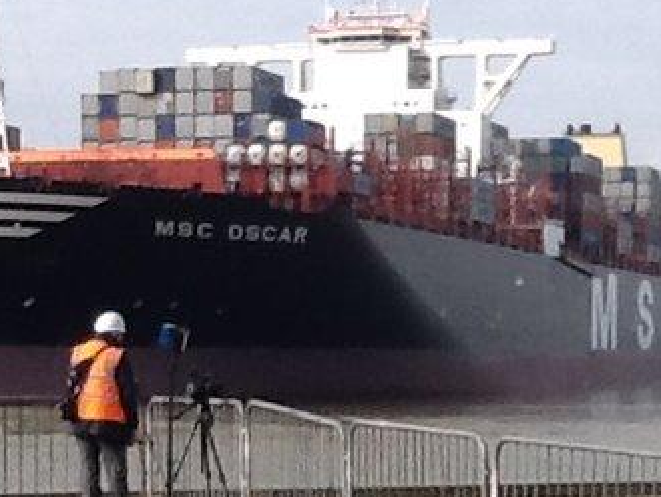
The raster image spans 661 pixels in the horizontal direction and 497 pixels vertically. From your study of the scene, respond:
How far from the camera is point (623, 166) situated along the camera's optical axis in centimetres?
6758

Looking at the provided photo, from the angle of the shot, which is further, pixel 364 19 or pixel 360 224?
pixel 364 19

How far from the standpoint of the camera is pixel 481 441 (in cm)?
921

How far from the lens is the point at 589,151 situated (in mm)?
71875

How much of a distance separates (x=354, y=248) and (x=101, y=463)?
27.5m

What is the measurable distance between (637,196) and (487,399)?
15822 mm

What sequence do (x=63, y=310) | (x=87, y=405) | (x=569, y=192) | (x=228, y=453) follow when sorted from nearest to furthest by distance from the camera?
(x=87, y=405) → (x=228, y=453) → (x=63, y=310) → (x=569, y=192)

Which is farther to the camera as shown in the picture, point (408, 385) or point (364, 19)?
point (364, 19)

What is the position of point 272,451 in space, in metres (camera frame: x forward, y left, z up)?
(14.11, 0.44, -1.53)

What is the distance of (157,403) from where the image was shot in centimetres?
1401

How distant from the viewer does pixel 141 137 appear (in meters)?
43.2

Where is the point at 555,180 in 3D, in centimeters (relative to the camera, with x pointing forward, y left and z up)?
(5347, -641, 195)

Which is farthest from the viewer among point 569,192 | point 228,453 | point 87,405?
point 569,192

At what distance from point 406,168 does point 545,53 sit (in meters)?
16.9

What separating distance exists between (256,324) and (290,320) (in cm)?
95

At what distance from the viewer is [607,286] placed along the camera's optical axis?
183 feet

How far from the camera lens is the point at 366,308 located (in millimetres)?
40839

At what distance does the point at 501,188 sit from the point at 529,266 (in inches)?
86.4

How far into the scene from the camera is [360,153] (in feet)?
139

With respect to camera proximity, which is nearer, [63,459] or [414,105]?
[63,459]

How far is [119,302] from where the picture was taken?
3734 cm

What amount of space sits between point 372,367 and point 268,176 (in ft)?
16.1

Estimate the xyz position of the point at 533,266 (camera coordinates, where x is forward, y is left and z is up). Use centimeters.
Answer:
(4924, -532, -47)
